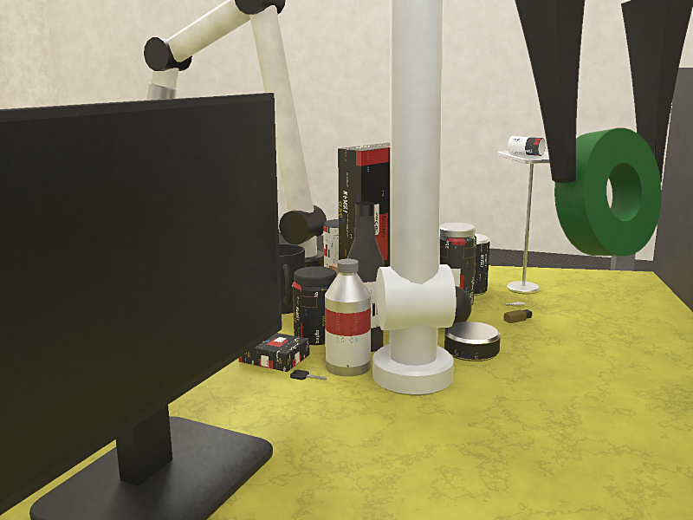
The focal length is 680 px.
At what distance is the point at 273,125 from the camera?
0.85 m

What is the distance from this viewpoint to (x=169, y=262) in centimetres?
69.5

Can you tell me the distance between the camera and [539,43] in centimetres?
35.0

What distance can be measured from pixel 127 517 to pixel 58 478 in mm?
130

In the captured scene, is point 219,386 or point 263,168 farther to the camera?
point 219,386

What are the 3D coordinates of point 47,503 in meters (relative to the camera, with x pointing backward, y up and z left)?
(-0.678, -0.244, 0.299)

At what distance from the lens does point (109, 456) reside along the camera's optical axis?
2.495 ft

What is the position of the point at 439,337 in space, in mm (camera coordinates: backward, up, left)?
(-1118, -128, -154)

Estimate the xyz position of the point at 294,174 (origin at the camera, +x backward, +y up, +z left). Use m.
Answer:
(-1.426, 0.180, 0.110)

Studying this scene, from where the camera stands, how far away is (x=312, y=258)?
1457mm

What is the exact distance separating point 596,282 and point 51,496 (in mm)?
1097

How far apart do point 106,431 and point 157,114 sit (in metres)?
0.30

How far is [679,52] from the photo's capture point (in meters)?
0.40

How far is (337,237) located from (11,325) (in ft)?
2.91

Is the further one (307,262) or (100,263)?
(307,262)

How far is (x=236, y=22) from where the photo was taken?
55.80 inches

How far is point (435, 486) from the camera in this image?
2.359ft

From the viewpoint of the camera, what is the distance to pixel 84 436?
2.016ft

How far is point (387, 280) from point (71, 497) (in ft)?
1.47

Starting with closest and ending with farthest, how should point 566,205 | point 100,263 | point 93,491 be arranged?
point 566,205 < point 100,263 < point 93,491

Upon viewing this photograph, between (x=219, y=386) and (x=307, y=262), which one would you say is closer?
(x=219, y=386)

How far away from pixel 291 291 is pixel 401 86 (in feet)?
1.60

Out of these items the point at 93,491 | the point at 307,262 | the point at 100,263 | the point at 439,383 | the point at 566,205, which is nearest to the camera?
the point at 566,205
